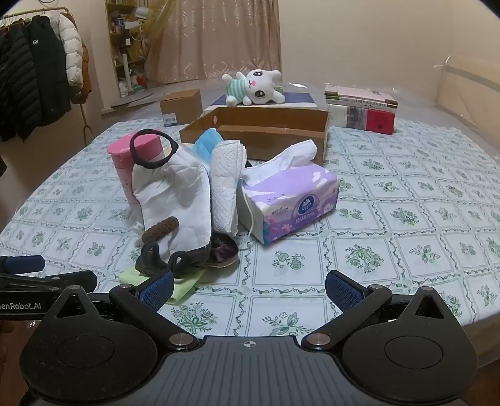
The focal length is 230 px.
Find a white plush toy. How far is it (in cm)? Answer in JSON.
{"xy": [256, 89], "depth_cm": 63.6}
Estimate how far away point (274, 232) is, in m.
0.293
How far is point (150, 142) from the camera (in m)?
0.302
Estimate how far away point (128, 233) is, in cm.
34.7
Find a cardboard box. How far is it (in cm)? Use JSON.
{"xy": [181, 107], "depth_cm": 72.9}
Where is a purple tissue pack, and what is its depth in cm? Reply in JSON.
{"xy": [294, 196], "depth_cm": 28.3}
